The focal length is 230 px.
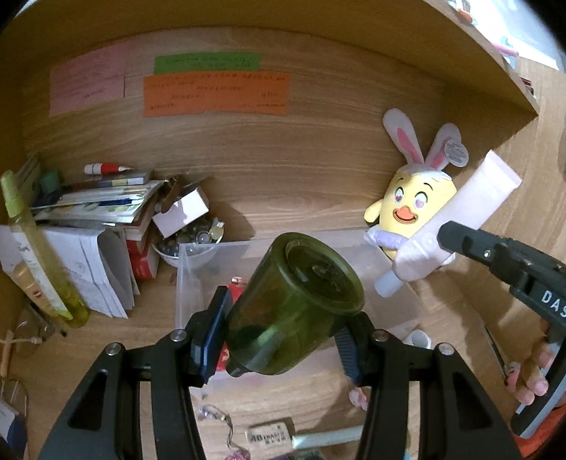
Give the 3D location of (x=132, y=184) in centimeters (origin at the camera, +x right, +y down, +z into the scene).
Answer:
(-20.0, -6.2, 25.6)

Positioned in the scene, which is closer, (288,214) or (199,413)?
(199,413)

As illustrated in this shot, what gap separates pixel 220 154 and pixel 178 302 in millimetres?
221

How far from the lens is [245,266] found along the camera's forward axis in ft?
0.98

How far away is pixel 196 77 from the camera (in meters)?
0.25

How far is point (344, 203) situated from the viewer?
43.0 centimetres

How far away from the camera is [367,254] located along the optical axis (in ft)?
1.05

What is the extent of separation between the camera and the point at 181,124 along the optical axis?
27.8 cm

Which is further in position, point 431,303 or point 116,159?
point 431,303

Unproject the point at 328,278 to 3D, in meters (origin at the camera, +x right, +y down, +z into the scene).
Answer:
(0.018, 0.019, 0.086)

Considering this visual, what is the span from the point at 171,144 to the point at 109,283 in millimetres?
208

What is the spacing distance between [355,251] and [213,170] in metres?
0.25

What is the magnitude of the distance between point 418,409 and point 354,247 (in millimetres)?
253

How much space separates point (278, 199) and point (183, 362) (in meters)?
0.34

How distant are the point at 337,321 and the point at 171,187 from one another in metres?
0.28

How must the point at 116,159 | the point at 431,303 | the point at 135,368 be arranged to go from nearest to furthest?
the point at 135,368 → the point at 116,159 → the point at 431,303

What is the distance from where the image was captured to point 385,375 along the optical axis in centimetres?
5.5

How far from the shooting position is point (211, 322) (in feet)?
0.28

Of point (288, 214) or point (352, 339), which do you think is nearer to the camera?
point (352, 339)

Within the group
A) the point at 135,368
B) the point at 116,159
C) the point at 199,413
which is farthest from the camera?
the point at 116,159

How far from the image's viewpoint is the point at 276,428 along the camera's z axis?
0.516 feet

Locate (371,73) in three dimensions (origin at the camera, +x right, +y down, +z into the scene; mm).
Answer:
(145, -255, 292)

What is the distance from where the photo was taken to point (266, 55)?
0.25 metres
